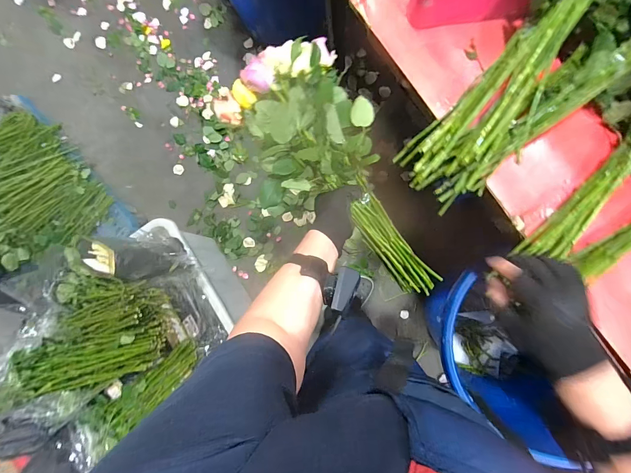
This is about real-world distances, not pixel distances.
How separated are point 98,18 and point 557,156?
6.978ft

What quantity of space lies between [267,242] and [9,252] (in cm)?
95.5

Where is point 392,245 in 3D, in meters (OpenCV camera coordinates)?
(0.136, 0.017, 0.548)

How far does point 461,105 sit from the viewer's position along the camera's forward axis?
19.31 inches

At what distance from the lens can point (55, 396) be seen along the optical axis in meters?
0.72

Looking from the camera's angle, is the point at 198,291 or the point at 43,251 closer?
the point at 198,291

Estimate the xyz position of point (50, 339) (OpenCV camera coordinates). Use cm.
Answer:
(-67.7, 26.3, 79.2)

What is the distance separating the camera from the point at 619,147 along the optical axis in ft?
1.54

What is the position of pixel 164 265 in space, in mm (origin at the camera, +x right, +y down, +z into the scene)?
(-451, 87, 924)

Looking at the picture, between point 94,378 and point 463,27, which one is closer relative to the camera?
point 463,27

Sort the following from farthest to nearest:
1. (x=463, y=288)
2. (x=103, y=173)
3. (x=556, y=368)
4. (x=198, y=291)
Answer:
(x=103, y=173)
(x=198, y=291)
(x=463, y=288)
(x=556, y=368)

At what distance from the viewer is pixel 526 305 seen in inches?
13.38

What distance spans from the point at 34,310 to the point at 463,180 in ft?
3.69

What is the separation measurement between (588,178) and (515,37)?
0.813 feet

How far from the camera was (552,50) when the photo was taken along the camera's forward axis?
41.0cm

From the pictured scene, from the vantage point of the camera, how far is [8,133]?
1.33 meters

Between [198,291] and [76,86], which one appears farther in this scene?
[76,86]

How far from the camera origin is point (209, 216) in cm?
139.6

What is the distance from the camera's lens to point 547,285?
328mm

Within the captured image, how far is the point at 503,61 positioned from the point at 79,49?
1.99 m

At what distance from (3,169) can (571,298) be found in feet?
6.06

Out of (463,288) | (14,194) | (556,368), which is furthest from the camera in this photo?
(14,194)

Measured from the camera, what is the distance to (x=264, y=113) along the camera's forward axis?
484 millimetres
